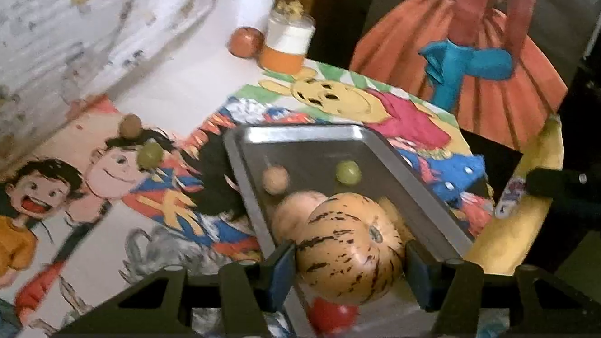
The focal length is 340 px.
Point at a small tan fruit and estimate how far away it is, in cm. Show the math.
Location: (274, 179)
Edge pixels: (275, 166), (275, 195)
Size in the image = 195 − 166 = 29 px
True size ≈ 2.7 cm
Distance from the camera = focal length × true size ÷ size in the image = 340 × 2.7 ÷ 29 = 31.7 cm
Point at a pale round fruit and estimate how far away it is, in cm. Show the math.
Location: (293, 214)
Edge pixels: (275, 238), (310, 190)
Size in the image = √((310 − 275)² + (238 − 190)²) = 59 px
True size ≈ 4.5 cm
Distance from the camera = focal length × true size ÷ size in the image = 340 × 4.5 ÷ 59 = 25.9 cm
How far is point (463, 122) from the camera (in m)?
0.904
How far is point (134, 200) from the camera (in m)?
0.233
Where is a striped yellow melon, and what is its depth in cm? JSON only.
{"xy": [349, 249], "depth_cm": 12.2}
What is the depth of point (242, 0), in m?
0.597
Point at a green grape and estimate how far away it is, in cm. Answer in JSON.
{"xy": [148, 153], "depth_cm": 27.5}
